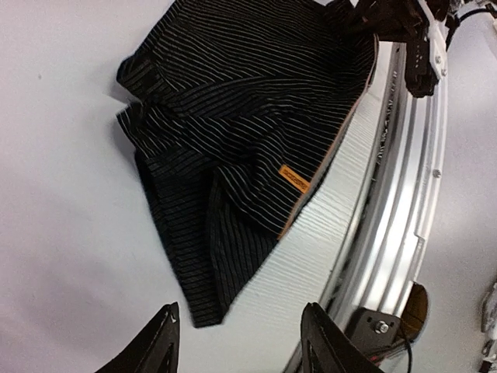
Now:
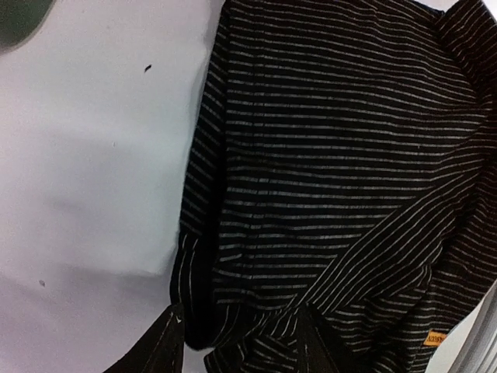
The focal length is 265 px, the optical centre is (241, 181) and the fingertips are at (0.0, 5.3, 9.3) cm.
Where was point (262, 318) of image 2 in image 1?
[161, 82]
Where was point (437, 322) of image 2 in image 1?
[291, 161]
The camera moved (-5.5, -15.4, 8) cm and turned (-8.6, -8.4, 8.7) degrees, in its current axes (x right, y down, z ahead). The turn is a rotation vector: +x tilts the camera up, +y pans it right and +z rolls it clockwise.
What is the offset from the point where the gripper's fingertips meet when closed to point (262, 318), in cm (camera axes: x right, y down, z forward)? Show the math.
Same point in image 1: (161, 82)
Lens distortion: too large to triangulate
Depth by eye ≈ 11.1 cm
Right of the camera ≈ 1.0 cm
Down from the camera ≈ 6.3 cm
From the fingertips = (right, down, depth) - fingertips = (1.0, 6.3, 11.1) - (0.0, 5.3, 9.3) = (1.0, 1.0, 1.8) cm
If I closed now, would that point be between the fingertips? maybe
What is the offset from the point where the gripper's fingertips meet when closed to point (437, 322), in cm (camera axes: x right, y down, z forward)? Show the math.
Same point in image 1: (291, 161)
Lens distortion: too large to triangulate
Depth by eye ≈ 12.1 cm
Right of the camera ≈ 12.7 cm
Down from the camera ≈ 9.1 cm
From the fingertips = (right, down, depth) - fingertips = (12.7, 9.1, 12.1) - (0.0, 5.3, 9.3) = (12.7, 3.8, 2.8) cm
If I closed now, would that point be between the fingertips? no
